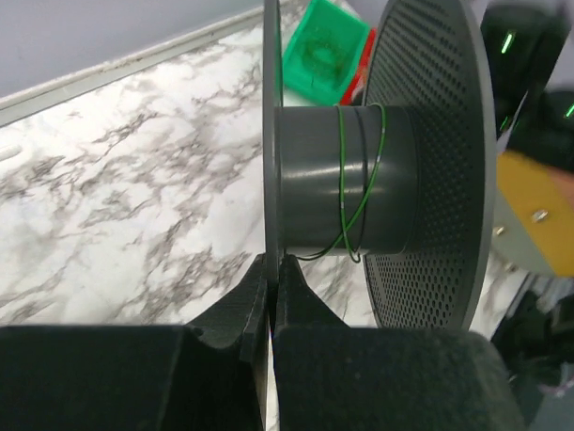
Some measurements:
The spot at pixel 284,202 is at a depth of 16.0 centimeters.
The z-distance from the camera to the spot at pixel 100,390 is 3.0 centimeters.
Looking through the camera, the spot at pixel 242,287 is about 10.6 centimeters away.
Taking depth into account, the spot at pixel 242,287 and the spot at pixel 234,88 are 57.5 centimeters apart.
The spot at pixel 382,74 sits 20.0 centimeters from the camera.
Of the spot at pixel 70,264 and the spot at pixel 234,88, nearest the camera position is the spot at pixel 70,264.
